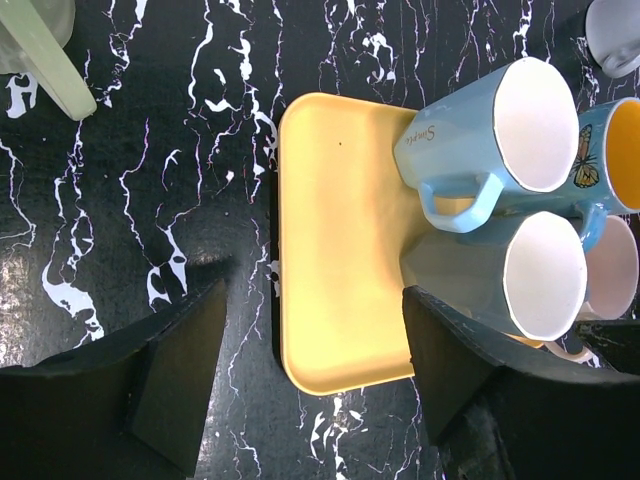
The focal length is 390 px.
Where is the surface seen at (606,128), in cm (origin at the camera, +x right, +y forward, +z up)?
(19.9, 26.8, 8.0)

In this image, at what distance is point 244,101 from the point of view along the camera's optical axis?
10.65 inches

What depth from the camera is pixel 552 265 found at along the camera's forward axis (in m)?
0.253

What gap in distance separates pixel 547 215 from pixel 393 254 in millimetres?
119

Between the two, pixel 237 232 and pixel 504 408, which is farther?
pixel 237 232

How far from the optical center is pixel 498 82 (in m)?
0.226

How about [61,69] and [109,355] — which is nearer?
[109,355]

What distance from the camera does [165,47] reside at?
0.247 metres

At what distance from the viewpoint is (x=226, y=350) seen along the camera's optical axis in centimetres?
26.4

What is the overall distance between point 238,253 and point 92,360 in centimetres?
19.6

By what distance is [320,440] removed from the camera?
0.975ft

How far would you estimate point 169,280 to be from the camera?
248 millimetres

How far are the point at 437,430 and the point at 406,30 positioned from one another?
1.088ft

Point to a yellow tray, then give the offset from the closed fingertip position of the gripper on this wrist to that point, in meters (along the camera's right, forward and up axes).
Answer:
[340, 251], offset (0.017, 0.152, 0.013)

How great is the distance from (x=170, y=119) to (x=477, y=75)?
0.956 ft

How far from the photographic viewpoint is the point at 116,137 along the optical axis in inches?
9.22

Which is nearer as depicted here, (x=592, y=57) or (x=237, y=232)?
(x=237, y=232)

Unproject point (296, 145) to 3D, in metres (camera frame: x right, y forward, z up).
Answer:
(-0.018, 0.284, 0.071)

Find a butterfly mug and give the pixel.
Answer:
(610,150)
